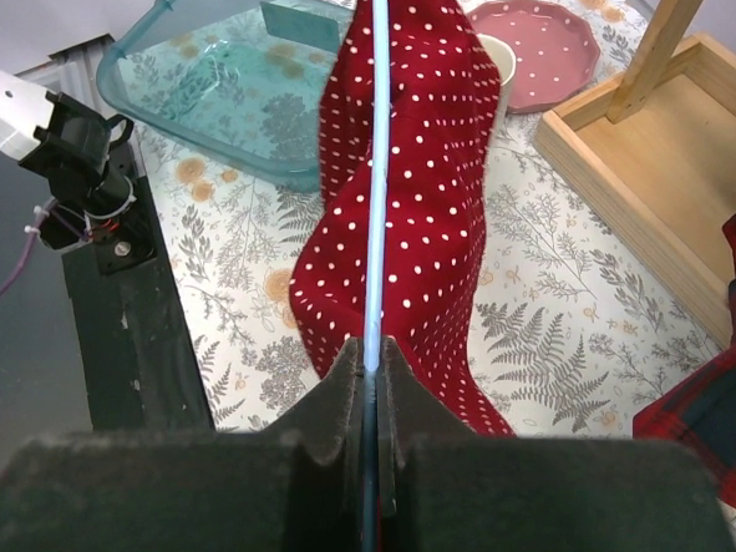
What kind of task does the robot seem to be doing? Handling or hanging up clothing
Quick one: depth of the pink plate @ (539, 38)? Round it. approx. 0.65 m
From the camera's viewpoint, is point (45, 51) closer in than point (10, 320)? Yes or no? no
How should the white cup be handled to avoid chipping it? Grip it gently and don't drop it
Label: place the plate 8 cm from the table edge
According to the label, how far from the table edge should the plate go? The plate should go 8 cm from the table edge.
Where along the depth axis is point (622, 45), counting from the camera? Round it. approx. 0.65 m
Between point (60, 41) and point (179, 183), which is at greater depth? point (60, 41)
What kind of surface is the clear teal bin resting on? A white cloth with a plant print
